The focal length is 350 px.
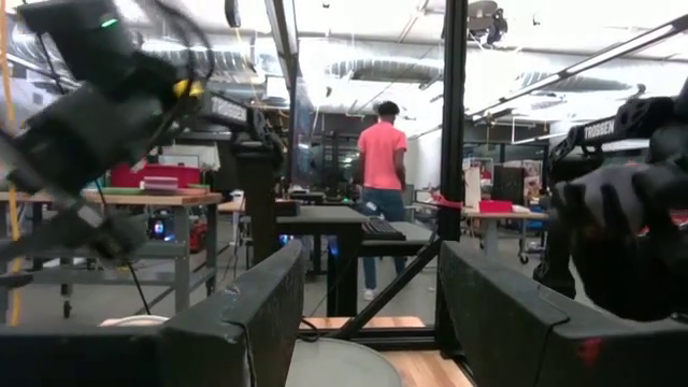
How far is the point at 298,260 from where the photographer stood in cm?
9.2

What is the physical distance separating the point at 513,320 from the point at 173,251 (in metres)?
2.34

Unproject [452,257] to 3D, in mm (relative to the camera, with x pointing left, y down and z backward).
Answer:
(-29, 17, -96)

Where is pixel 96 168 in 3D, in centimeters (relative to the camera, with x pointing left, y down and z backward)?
(20.8, -2.4, -28.6)

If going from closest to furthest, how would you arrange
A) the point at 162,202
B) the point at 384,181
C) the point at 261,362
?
the point at 261,362, the point at 162,202, the point at 384,181

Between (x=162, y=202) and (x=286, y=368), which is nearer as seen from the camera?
(x=286, y=368)

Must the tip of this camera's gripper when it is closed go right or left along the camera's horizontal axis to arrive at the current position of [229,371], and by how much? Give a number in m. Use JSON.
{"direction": "left", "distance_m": 0.027}

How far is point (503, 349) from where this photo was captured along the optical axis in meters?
0.07

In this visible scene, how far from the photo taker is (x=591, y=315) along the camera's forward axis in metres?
0.06

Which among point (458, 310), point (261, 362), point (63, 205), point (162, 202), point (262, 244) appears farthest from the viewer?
point (162, 202)

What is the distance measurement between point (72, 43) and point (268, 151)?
34.8cm

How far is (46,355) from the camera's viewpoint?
3.4cm

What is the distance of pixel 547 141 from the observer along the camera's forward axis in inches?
212.96

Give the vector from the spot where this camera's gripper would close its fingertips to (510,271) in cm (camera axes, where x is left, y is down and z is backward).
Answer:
(-2.9, -0.1, 2.7)

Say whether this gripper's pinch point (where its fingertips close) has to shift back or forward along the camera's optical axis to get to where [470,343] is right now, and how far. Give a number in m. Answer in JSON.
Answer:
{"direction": "back", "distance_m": 0.023}

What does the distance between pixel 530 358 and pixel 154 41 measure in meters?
5.23

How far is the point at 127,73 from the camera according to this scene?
1.010ft

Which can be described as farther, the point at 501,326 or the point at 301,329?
the point at 301,329

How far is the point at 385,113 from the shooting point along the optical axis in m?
3.35

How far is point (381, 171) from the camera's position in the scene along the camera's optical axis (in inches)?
124.72

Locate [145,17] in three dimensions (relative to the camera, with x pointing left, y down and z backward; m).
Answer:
(2.433, -2.166, -4.165)

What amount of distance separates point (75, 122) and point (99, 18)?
87mm

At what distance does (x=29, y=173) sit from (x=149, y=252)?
2130mm

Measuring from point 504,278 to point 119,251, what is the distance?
32.7 centimetres

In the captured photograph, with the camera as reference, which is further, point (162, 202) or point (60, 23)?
point (162, 202)

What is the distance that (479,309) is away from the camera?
0.08m

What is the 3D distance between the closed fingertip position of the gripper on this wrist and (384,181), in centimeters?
307.0
